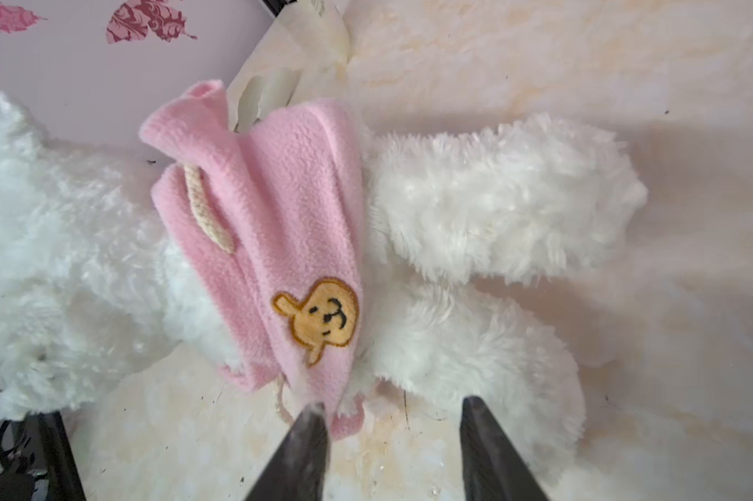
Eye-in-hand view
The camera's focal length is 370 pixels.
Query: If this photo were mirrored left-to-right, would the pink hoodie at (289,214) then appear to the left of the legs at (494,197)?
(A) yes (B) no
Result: (B) no
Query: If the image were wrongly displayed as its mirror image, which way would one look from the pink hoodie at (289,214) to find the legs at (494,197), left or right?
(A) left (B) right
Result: (A) left
